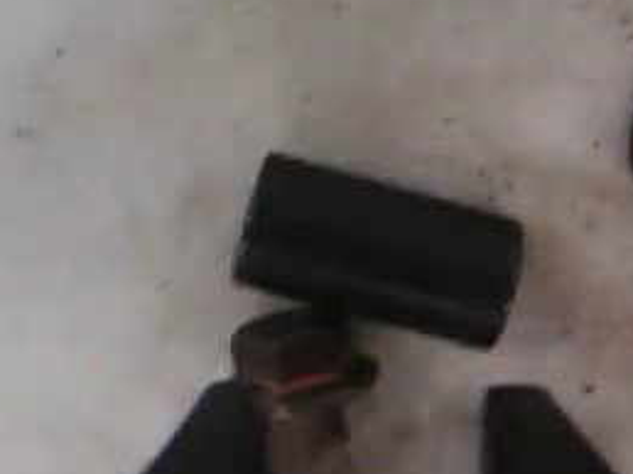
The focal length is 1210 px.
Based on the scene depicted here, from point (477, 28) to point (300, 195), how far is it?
34 millimetres

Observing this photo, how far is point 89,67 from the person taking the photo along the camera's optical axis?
15.9 centimetres

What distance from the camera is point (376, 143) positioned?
0.16m

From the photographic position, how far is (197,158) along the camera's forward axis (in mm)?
161

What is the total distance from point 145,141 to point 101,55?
13 mm

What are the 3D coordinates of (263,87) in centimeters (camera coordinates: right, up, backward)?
(-0.7, 2.0, -16.0)

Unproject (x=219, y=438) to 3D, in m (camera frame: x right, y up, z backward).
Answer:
(-0.008, -0.016, -0.102)

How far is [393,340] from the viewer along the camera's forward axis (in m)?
0.16

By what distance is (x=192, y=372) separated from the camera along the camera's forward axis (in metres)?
0.16

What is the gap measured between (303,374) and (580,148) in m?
0.05

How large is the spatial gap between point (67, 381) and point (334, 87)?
0.05 metres

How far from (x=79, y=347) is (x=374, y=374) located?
0.04m

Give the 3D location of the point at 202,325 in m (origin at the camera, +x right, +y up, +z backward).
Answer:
(-0.015, -0.012, -0.163)

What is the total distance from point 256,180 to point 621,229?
0.05 m

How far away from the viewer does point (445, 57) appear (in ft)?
0.52

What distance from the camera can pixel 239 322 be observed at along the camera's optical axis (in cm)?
16.3

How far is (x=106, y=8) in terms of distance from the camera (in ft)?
0.52

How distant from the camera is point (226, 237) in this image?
0.16m
